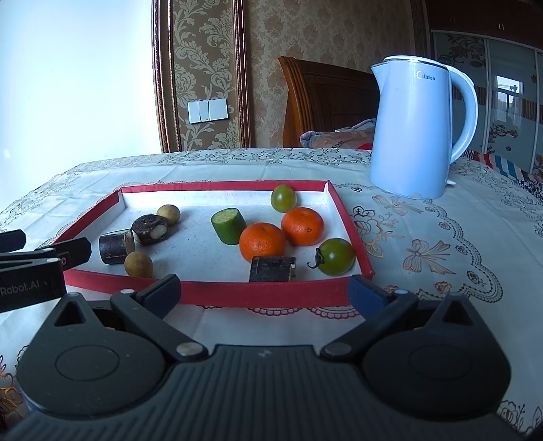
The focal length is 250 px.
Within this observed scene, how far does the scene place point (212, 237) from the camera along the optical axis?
281mm

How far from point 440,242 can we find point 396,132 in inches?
7.86

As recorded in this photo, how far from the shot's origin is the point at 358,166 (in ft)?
1.664

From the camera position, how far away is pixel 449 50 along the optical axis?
2.156m

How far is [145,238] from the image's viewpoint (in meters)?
0.264

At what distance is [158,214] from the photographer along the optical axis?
0.299m

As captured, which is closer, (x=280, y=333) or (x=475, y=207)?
(x=280, y=333)

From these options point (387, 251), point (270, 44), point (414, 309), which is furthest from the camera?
point (270, 44)

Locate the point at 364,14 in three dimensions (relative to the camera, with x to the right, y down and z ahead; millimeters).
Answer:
(784, -1549, 1374)

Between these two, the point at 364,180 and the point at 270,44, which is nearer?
the point at 364,180

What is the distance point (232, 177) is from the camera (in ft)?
1.526

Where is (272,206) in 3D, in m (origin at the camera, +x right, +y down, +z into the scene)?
(0.011, -0.011, 0.330)

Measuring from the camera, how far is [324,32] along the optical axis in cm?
123.9

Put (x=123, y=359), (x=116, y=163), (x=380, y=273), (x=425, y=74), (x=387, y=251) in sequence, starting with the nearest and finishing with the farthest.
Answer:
(x=123, y=359) < (x=380, y=273) < (x=387, y=251) < (x=425, y=74) < (x=116, y=163)

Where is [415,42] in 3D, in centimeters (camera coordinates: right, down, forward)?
(162.9, -184.0, 187.0)

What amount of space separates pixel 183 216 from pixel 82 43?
950 mm

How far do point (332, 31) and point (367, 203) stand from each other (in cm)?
151.1

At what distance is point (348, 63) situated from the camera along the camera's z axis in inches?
56.80

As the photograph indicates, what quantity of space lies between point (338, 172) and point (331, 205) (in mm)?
185

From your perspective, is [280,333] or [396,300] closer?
[396,300]

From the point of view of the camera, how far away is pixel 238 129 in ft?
3.619

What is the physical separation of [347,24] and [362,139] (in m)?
0.965

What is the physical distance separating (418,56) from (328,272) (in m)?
2.990
